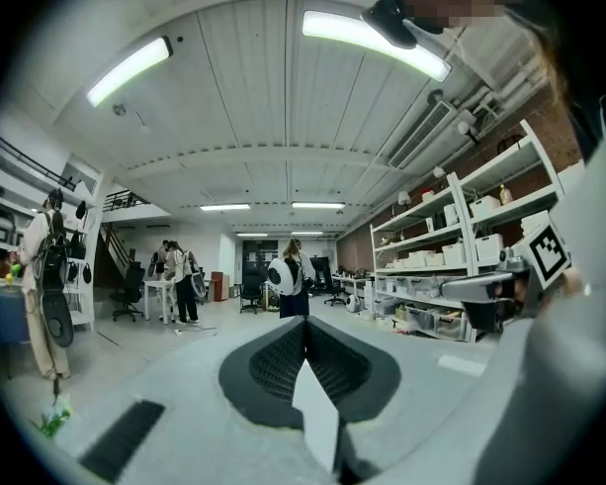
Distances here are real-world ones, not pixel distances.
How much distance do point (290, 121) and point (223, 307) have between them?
4.593 metres

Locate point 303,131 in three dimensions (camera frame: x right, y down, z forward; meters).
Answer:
(-0.001, -1.594, 1.853)

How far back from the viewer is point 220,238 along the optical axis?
498.2 centimetres

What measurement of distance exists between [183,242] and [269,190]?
3838 mm

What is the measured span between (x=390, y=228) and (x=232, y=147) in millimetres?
3317

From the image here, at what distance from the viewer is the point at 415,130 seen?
140.6 cm

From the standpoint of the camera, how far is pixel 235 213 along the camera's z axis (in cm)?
452.0

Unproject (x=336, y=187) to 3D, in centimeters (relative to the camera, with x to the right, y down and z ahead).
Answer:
(78.4, -128.5, 333.3)

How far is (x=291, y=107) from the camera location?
147.1 centimetres

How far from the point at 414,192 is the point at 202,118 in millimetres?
3917

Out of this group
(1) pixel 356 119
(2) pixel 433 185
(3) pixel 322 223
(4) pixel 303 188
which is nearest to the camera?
(1) pixel 356 119

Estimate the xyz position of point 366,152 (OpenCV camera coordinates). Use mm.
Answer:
(1077, -1530, 2219)

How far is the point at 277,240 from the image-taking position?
5.298m

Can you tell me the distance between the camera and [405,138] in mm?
1767

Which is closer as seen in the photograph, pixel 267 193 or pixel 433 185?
pixel 433 185

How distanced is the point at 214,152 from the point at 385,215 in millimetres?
4212

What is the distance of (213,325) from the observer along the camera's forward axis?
2.425 metres

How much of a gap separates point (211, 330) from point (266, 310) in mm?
1673

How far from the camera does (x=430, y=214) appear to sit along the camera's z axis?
2.043 metres

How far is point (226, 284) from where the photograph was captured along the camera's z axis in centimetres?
505.9

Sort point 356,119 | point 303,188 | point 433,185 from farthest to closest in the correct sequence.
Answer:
point 303,188
point 433,185
point 356,119

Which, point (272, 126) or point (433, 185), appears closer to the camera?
point (272, 126)
